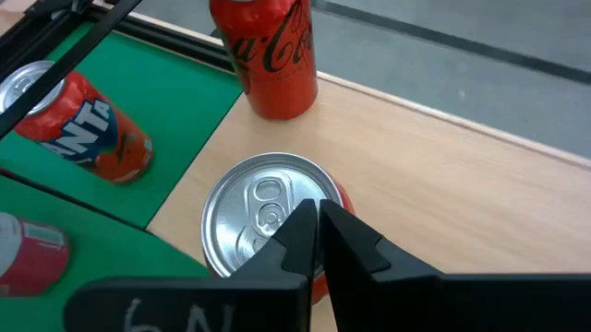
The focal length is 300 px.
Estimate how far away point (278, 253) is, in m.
0.066
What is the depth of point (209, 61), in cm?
37.6
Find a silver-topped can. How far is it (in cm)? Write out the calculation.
Location: (261, 189)
Opposite edges: (201, 236), (325, 172)
Size in the image = sqrt((325 - 201)^2 + (236 - 172)^2) = 140 px
True size ≈ 5.6 cm
Depth = focal length * true size / size in the image = 300 * 5.6 / 140 = 12.0 cm
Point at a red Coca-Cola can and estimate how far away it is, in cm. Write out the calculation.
Location: (33, 243)
Opposite edges: (35, 223), (35, 294)
Size in the image = 294 - 223 = 71 px
True size ≈ 6.5 cm
Depth = focal length * true size / size in the image = 300 * 6.5 / 71 = 27.5 cm
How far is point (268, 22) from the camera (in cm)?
17.7
